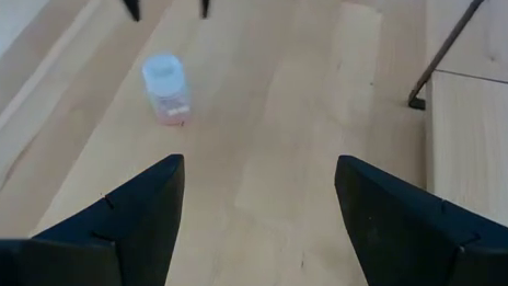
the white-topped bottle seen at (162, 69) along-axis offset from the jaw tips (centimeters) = 18.5
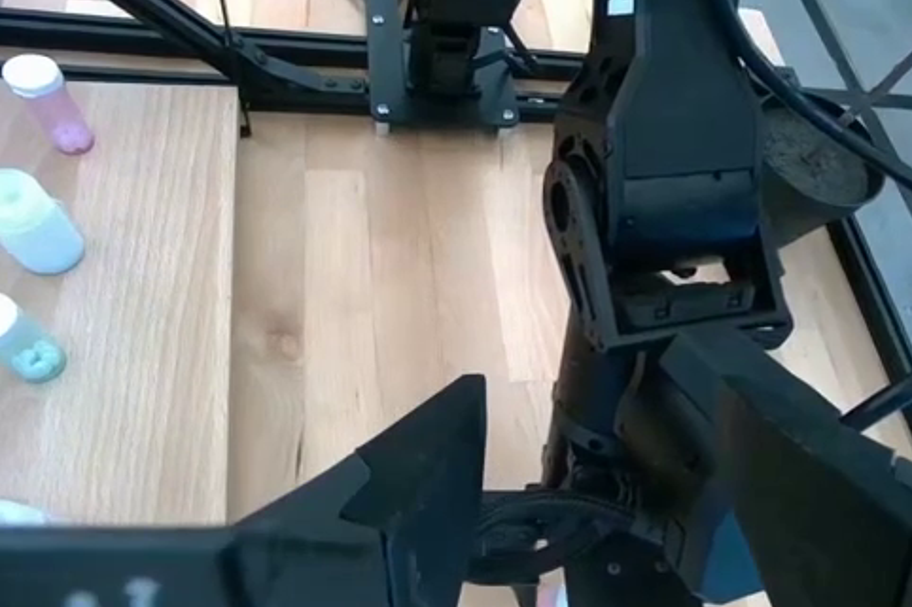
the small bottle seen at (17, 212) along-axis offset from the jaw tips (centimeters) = 21.7
